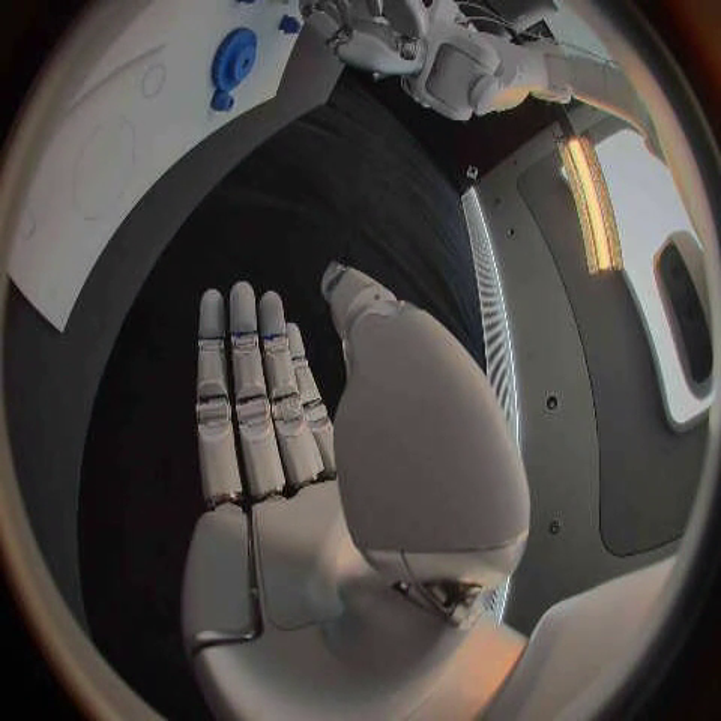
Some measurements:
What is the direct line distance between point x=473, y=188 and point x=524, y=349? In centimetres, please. About 198.2 centimetres apart.
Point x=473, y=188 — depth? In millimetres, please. Depth: 2078 millimetres.
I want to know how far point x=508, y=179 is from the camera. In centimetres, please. Looks like 157.0 centimetres.
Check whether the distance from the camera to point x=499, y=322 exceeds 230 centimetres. no
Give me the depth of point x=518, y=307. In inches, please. Roughly 53.8 inches.
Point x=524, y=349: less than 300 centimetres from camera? yes
